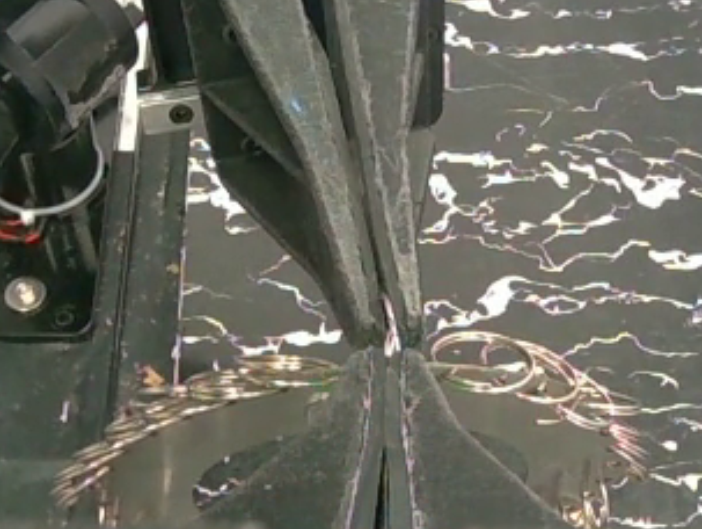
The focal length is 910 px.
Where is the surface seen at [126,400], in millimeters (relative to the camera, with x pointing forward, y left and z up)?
(469, 114, -69)

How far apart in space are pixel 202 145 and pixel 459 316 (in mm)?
184

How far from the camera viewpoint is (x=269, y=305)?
49.6 centimetres

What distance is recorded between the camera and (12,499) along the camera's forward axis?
0.428m

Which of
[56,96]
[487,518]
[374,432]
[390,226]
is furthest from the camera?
[56,96]

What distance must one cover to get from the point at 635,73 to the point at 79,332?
0.409 metres

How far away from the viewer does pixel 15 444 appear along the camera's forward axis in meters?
0.442

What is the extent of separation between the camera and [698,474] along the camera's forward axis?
0.467 meters

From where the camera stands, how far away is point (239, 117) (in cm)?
20.2

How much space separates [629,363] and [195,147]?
281 millimetres

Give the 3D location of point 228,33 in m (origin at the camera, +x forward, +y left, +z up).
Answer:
(0.198, 0.026, 0.050)

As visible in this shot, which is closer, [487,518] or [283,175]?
[487,518]

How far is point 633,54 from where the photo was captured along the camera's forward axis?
2.087 ft

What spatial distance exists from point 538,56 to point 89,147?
1.028 ft

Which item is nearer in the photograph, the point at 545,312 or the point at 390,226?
the point at 390,226

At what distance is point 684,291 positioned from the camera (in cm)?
52.9

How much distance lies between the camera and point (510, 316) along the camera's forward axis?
508 mm

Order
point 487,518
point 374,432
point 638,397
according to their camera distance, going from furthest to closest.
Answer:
point 638,397
point 374,432
point 487,518

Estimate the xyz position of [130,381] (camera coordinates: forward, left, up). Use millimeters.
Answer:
(476, 113, -60)

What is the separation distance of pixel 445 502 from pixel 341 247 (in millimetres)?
90

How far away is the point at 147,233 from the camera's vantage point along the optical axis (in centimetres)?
52.2

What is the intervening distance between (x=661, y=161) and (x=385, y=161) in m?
0.459
